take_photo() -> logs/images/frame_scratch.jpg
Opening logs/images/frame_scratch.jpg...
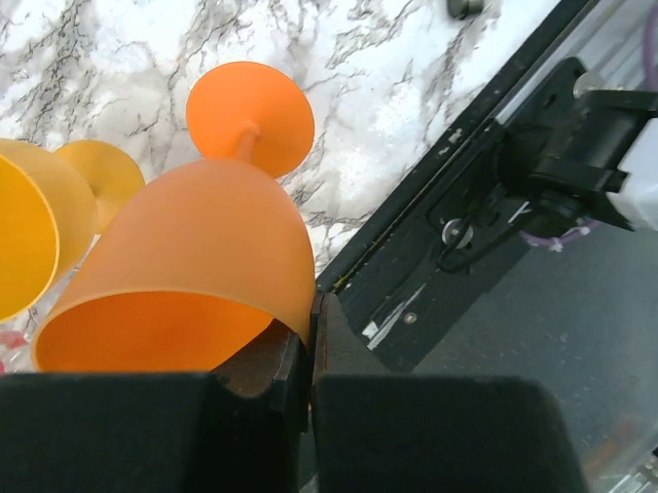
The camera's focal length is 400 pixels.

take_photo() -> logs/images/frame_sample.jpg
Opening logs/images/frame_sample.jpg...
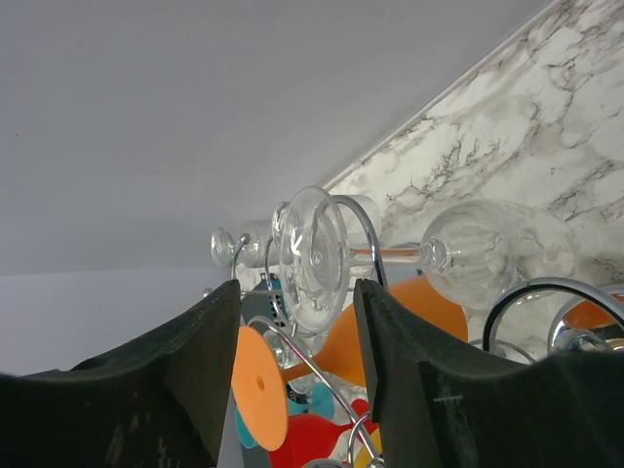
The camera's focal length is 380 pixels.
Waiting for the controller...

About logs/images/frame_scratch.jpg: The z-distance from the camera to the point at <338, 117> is 34.3 centimeters.
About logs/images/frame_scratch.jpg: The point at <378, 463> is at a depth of 3.0 centimeters.
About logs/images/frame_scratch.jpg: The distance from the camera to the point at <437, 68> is 34.8 centimeters.
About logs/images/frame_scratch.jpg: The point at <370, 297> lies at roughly 39.9 centimeters from the camera.
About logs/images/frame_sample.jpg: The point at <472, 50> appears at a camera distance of 47.6 centimeters.
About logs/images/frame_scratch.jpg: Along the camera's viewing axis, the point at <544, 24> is 35.7 centimeters out.
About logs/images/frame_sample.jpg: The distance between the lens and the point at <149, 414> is 6.7 centimeters.
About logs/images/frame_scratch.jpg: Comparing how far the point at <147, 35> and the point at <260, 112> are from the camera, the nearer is the point at <260, 112>.
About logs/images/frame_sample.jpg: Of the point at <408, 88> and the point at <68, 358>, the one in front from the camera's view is the point at <408, 88>.
